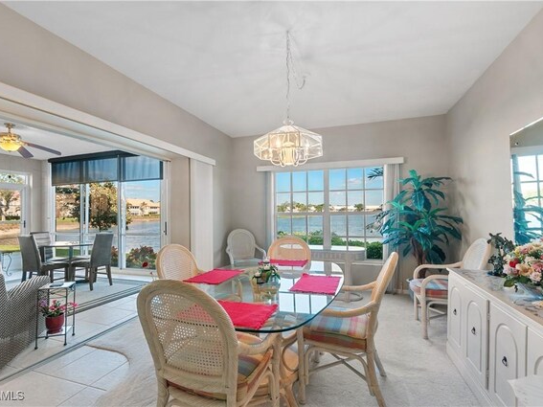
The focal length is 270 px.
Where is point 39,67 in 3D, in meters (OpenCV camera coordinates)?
(-1.72, -1.01, 1.99)

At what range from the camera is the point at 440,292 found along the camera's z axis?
113 inches

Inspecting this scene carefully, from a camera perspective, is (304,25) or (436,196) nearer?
(304,25)

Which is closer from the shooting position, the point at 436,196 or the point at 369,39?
the point at 369,39

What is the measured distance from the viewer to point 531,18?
2.08m

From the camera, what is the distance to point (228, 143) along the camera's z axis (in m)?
5.03

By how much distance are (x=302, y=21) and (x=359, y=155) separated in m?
2.80

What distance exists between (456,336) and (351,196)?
2.70 m

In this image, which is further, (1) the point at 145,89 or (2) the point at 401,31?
(1) the point at 145,89

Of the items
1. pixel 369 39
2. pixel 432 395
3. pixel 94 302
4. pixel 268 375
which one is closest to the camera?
pixel 268 375

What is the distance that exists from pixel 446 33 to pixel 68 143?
19.8ft

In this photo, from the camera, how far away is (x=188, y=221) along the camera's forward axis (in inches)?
152

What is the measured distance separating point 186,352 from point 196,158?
3072 mm

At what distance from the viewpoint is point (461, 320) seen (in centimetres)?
217

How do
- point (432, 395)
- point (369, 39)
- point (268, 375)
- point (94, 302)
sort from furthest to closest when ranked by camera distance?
1. point (94, 302)
2. point (369, 39)
3. point (432, 395)
4. point (268, 375)

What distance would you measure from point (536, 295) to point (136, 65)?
346 centimetres

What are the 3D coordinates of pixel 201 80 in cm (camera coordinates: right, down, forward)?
(-75, -131, 292)

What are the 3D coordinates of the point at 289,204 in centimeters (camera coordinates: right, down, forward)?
(32, 2, 501)

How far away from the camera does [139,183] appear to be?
584 cm

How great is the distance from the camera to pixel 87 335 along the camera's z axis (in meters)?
2.79

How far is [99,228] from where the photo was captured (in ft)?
20.1

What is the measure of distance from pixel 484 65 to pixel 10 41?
157 inches

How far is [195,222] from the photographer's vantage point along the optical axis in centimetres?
391
